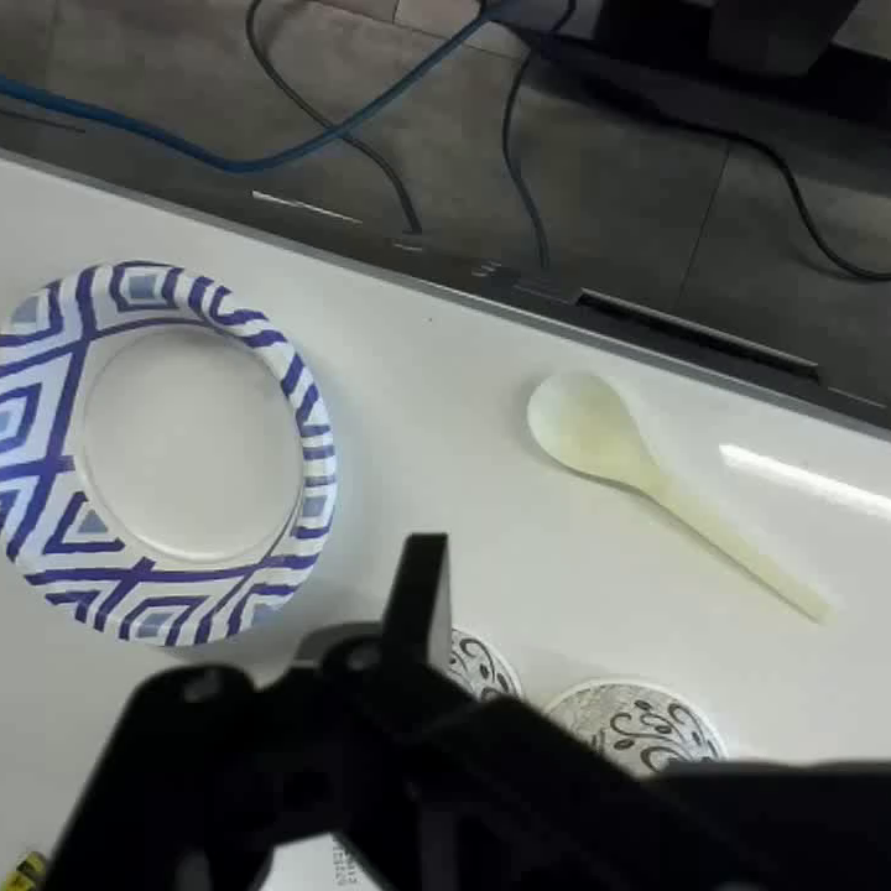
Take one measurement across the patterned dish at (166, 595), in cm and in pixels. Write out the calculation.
Actual span ≈ 14.8 cm
Opposite edges: (74, 274), (230, 634)
Apparent span = √((230 - 74)² + (634 - 274)²) = 392 px
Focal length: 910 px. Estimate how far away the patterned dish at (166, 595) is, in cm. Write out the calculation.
Depth = focal length × actual span / apparent span = 910 × 14.8 / 392 = 34.4 cm
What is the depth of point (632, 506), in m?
0.357
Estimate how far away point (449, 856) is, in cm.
9.7
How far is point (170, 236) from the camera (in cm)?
36.3
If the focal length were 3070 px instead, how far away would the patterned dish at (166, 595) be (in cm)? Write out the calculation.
Depth = focal length × actual span / apparent span = 3070 × 14.8 / 392 = 115.9 cm
